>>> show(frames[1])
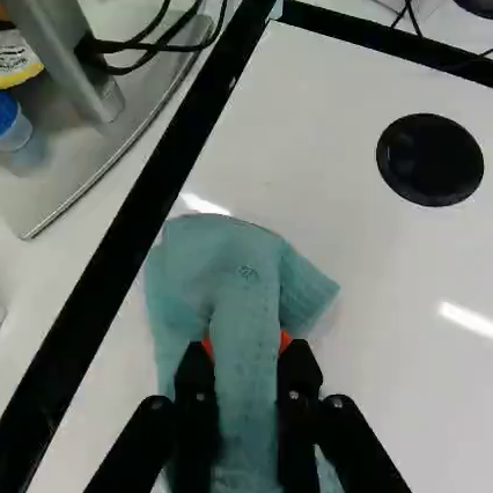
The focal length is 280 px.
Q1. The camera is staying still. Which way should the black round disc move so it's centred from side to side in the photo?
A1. Left.

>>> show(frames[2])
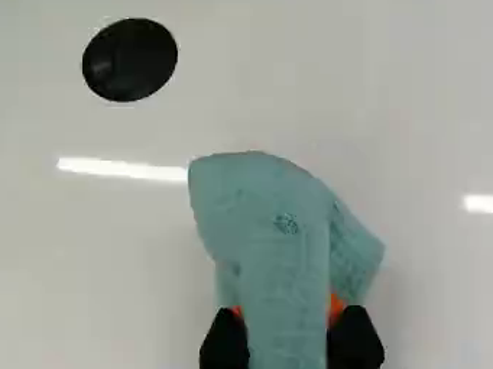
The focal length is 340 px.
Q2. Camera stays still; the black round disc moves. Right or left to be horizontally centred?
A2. Right.

